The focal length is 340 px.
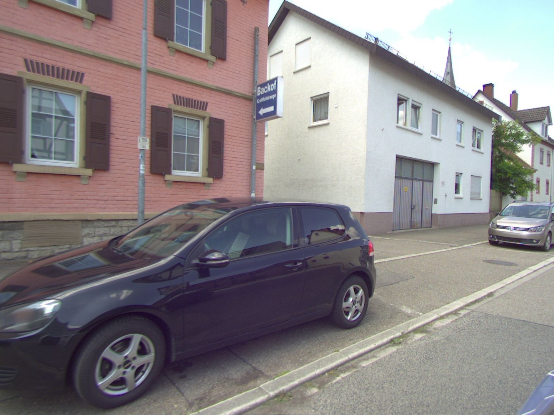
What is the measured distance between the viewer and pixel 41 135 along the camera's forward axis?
22.3 ft

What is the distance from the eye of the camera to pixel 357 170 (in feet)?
45.4

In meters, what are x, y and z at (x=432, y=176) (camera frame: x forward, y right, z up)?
(18.11, 8.26, 1.61)

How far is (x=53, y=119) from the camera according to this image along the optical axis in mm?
6881

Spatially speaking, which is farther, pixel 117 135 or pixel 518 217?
pixel 518 217

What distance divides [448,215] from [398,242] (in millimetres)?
8922

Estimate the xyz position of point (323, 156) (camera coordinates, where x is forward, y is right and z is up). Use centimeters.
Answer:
(1526, 206, 219)

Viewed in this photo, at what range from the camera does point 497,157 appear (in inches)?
1104

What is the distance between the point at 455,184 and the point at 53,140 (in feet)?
62.1

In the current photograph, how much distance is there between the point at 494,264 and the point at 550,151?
32.8 m

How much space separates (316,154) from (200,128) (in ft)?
24.7

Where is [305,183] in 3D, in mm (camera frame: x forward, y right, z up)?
(16176, 1337, 1074)

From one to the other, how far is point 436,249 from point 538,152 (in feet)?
90.9

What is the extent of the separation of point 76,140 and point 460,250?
10.4 meters

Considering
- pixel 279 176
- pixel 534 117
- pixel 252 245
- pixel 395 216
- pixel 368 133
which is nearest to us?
pixel 252 245

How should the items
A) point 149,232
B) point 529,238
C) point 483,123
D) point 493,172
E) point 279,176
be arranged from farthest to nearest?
point 493,172
point 483,123
point 279,176
point 529,238
point 149,232

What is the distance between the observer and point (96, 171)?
7337mm

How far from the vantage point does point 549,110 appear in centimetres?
3207

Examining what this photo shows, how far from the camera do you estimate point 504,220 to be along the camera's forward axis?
1177cm

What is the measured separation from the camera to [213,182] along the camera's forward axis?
9221mm

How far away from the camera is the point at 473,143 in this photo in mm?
20712

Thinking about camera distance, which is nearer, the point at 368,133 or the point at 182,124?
the point at 182,124

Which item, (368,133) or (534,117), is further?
(534,117)
